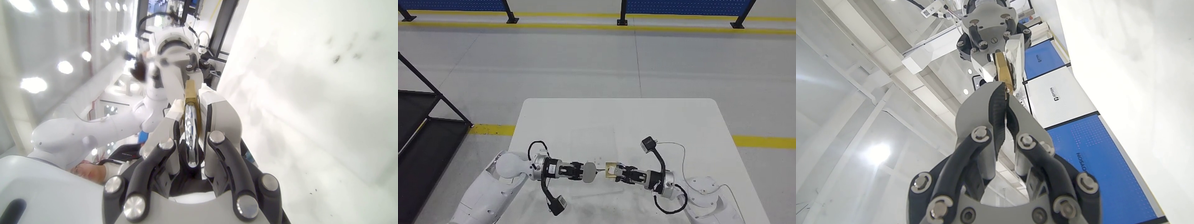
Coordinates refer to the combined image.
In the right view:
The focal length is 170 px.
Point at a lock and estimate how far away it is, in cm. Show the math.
Position in the image: (1001, 69)
Edges: (998, 51), (1007, 88)
Span in the image = √((1007 - 998)² + (88 - 51)²) = 38 px
Actual span ≈ 3.7 cm
Depth = focal length · actual span / span in the image = 170 · 3.7 / 38 = 16.6 cm
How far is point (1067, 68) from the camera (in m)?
3.462
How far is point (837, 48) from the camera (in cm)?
274.8
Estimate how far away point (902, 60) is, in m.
3.476
